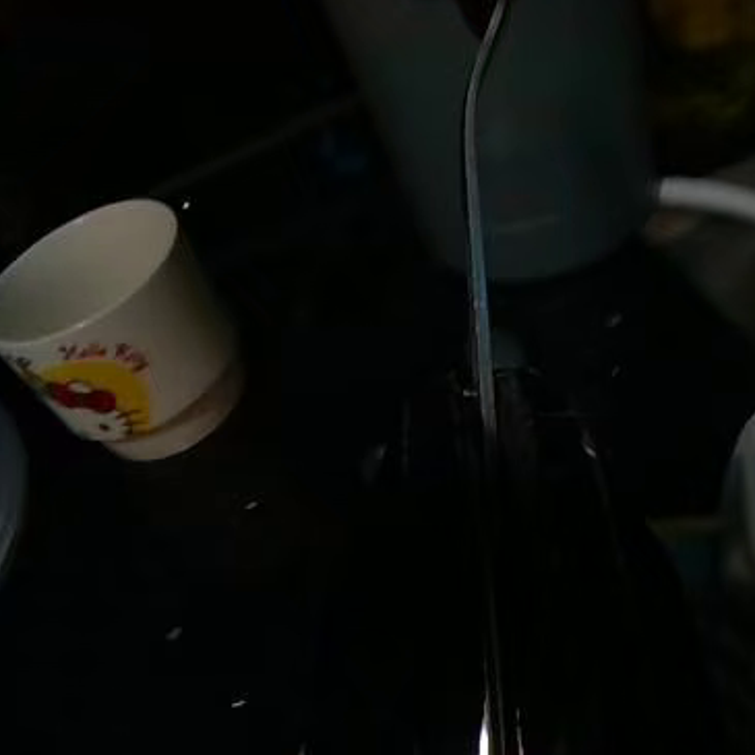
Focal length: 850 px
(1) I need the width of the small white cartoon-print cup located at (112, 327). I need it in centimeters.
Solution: 7.5cm.
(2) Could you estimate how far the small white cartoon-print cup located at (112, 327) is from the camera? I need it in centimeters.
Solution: 29.9cm.
